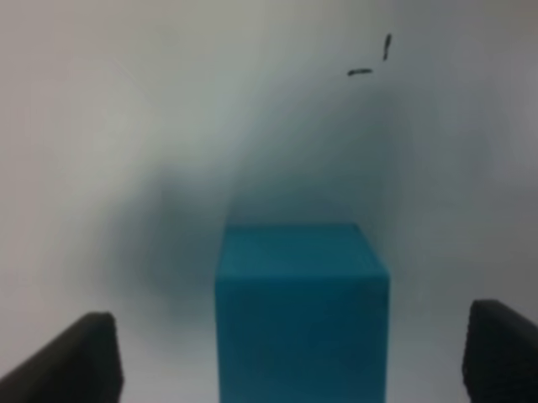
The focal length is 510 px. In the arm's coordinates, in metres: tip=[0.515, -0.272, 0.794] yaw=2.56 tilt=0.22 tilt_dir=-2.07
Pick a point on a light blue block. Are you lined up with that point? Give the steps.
Light blue block: pixel (301, 290)
Where the gripper would land: (281, 329)
Gap right in the image: about 0.004 m
Gap up in the image: about 0.010 m
Image right, in the arm's axes = (cos(yaw), sin(yaw)) = (cos(2.56), sin(2.56)) = (-0.836, 0.549)
Image up, in the arm's axes = (-sin(yaw), cos(yaw)) = (-0.549, -0.836)
Move = gap right * image right + gap up * image up = 0.004 * (-0.836, 0.549) + 0.010 * (-0.549, -0.836) = (-0.009, -0.006) m
Goal = tip + move = (0.515, -0.272) + (-0.009, -0.006) = (0.506, -0.278) m
Distance to move = sqrt((-0.009)^2 + (-0.006)^2) = 0.011 m
Lined up (within 0.02 m)? 0.011 < 0.02, so yes
